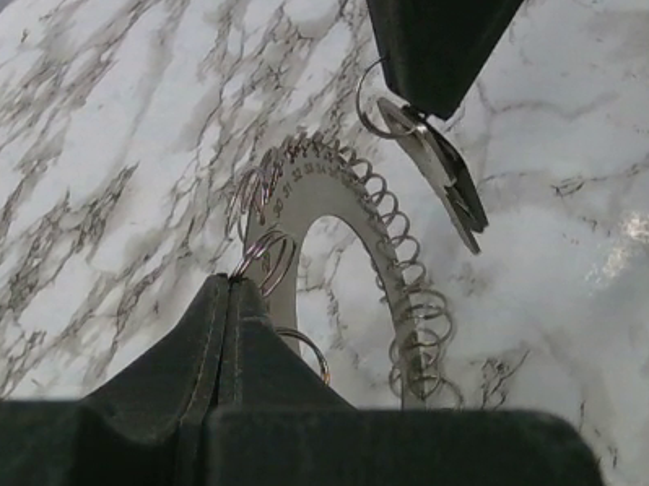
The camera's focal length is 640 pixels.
<question>Pixel 282,95 vs pixel 274,212: is the first one nearer the camera? True or false?</question>
<answer>false</answer>
<question>Which is closest to the camera between pixel 158,283 and pixel 503,397?</question>
<answer>It looks like pixel 503,397 is nearer.</answer>
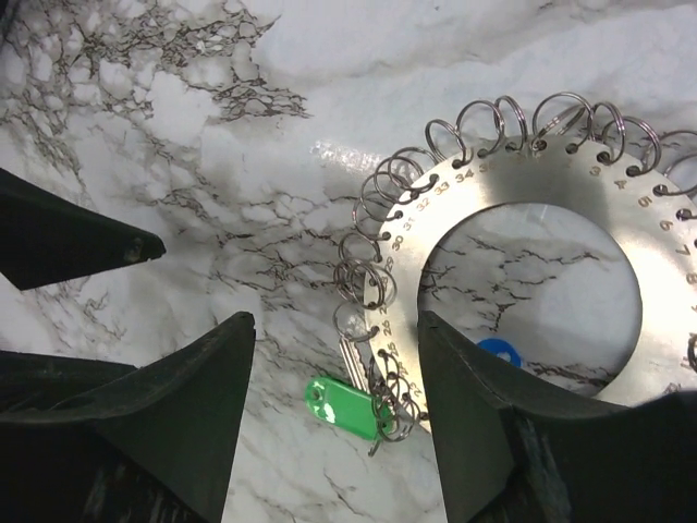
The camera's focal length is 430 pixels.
<question>Which is closest to the camera between pixel 92,243 and pixel 496,129?</question>
<answer>It looks like pixel 496,129 is nearer.</answer>
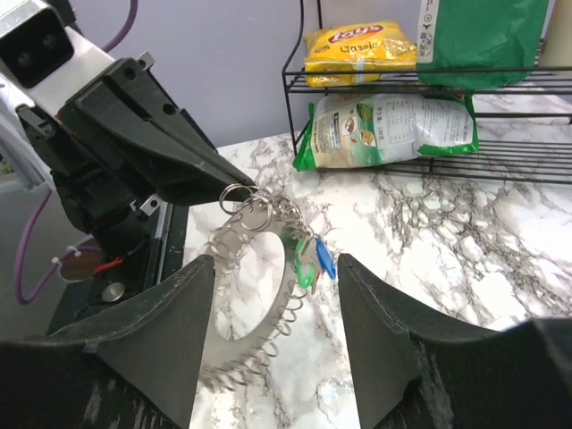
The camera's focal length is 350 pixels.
<question>Which is closest to the camera between pixel 374,394 and pixel 511,27?</question>
<answer>It looks like pixel 374,394 is nearer.</answer>
